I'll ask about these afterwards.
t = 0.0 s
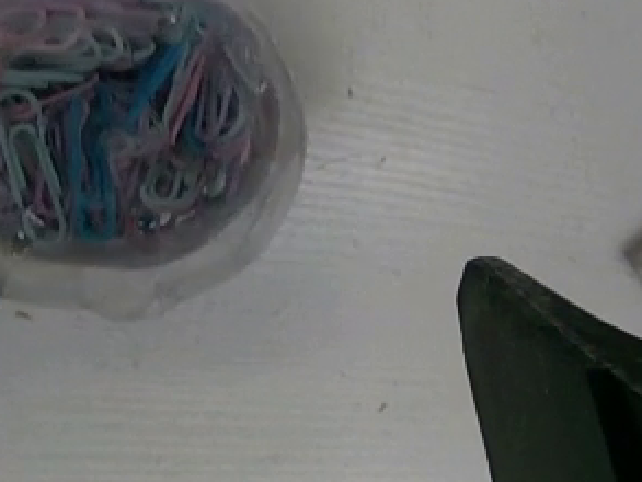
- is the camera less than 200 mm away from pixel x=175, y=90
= Yes.
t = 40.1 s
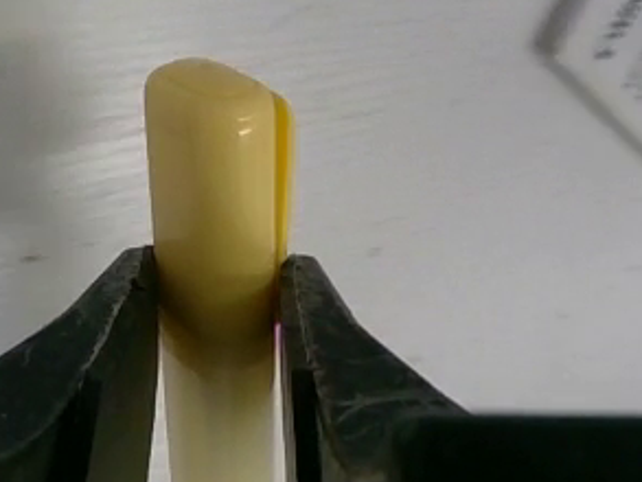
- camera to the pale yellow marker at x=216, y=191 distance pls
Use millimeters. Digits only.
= 125
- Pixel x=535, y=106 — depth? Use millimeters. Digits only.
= 254
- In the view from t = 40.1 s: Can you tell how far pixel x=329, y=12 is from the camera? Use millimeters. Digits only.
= 200
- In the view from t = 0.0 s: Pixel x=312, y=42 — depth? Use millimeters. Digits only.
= 179
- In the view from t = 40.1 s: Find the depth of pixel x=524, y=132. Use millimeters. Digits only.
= 255
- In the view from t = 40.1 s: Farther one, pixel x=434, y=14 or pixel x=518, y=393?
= pixel x=518, y=393
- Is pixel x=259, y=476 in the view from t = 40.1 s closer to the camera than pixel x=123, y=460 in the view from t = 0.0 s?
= Yes.
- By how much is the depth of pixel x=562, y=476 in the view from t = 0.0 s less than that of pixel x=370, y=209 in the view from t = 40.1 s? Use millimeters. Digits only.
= 125
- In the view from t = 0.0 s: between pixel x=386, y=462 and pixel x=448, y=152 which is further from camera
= pixel x=386, y=462
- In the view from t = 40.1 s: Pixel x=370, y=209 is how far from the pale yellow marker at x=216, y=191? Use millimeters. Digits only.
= 110
